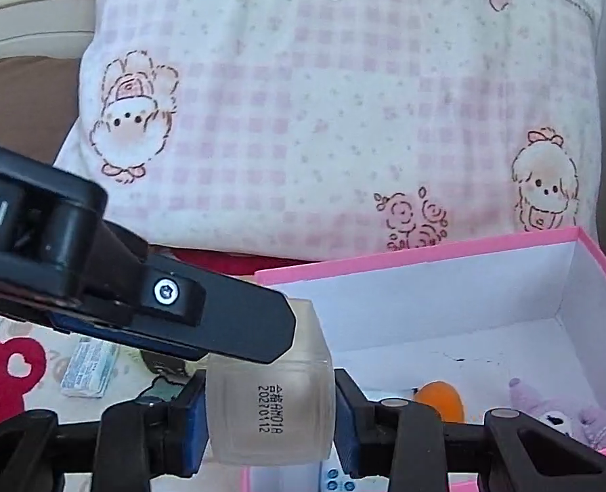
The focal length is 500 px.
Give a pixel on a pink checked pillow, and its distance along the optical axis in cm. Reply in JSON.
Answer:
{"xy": [341, 103], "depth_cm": 52.7}

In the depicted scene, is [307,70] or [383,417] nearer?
[383,417]

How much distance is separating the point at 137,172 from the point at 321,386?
0.43 meters

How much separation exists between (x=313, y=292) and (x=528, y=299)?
200 mm

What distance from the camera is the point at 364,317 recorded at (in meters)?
0.43

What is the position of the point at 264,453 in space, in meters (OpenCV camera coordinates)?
(-0.010, 0.054, 0.125)

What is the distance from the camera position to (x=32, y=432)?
7.5 cm

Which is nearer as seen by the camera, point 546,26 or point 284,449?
point 284,449

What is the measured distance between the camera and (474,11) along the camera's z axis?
50.5cm

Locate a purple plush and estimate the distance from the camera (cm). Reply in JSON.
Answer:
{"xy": [571, 415], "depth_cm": 32.6}

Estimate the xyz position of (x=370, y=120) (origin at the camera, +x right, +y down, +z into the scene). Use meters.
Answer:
(0.073, -0.134, 0.528)

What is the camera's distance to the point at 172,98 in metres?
0.50

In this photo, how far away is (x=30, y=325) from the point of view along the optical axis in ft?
1.77

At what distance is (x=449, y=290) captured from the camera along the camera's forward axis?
0.42m

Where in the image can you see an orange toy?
[439, 398]

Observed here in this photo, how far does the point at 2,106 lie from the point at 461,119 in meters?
0.58

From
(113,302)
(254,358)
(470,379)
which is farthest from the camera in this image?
(470,379)

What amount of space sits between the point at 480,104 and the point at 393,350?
0.919ft

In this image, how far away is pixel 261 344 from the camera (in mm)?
119

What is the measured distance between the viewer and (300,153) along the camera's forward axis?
20.91 inches
